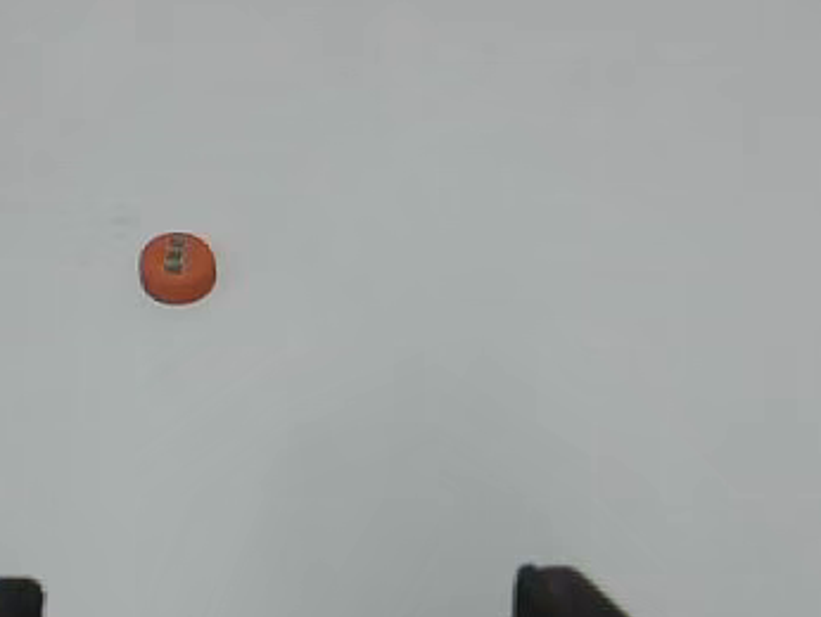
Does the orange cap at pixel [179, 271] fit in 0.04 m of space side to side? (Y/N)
Y
